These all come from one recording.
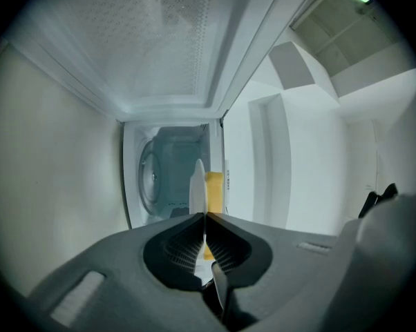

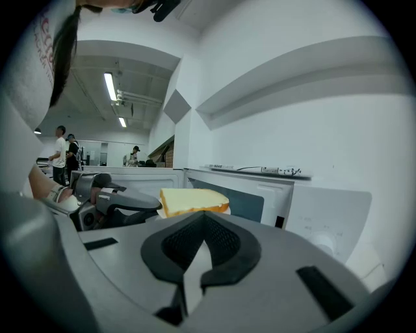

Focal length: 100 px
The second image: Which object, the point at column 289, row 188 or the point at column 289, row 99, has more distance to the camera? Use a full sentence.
For the point at column 289, row 188 versus the point at column 289, row 99, the deeper object is the point at column 289, row 99.
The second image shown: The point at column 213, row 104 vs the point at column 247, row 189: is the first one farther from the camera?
yes
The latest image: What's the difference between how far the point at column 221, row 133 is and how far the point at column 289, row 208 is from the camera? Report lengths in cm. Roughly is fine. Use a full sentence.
From the viewpoint, the point at column 221, row 133 is farther than the point at column 289, row 208 by approximately 63 centimetres.
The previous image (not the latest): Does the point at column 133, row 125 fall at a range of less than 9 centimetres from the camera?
no
